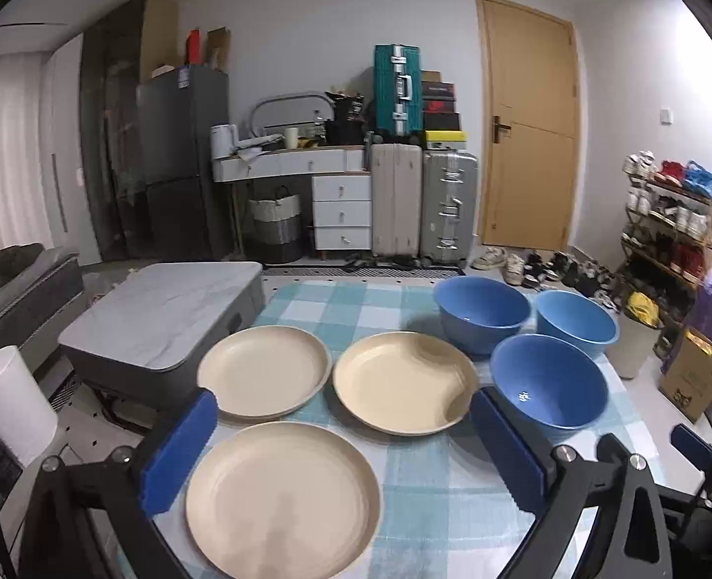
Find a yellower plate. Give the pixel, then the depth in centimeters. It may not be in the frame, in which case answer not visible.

[403, 383], 40.7 cm

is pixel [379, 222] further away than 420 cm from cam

No.

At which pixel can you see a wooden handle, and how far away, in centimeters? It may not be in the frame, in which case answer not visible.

not visible

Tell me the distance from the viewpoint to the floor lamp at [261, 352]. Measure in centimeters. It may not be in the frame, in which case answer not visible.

not visible

